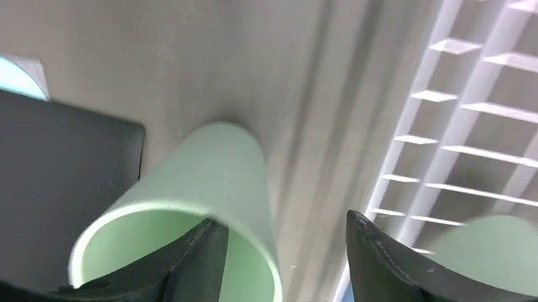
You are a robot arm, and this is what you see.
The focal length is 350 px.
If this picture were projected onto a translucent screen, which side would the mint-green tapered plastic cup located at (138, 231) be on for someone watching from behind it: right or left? right
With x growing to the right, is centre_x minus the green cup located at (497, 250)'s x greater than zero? no
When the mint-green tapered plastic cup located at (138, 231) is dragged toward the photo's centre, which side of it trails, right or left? left
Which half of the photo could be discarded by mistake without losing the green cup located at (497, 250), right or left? left
